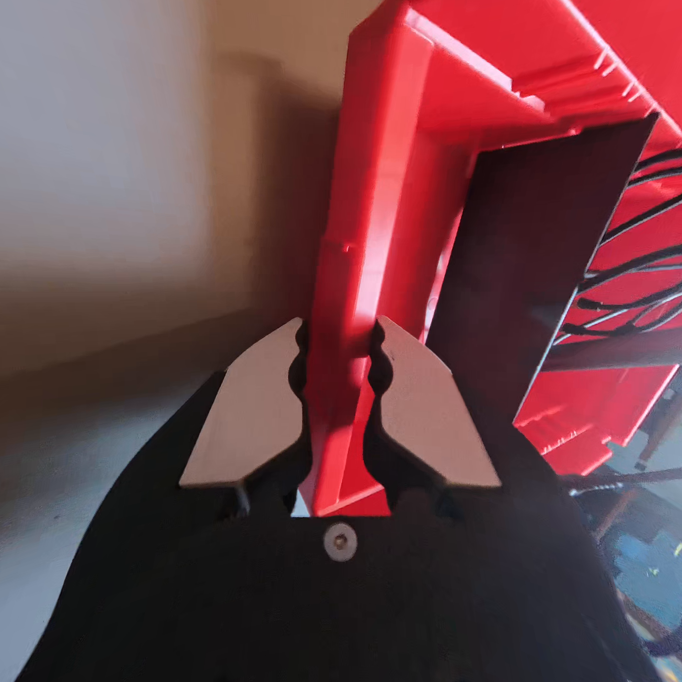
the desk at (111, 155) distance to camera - 9.6 cm
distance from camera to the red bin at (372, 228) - 9.6 cm
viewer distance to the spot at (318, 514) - 14.6 cm
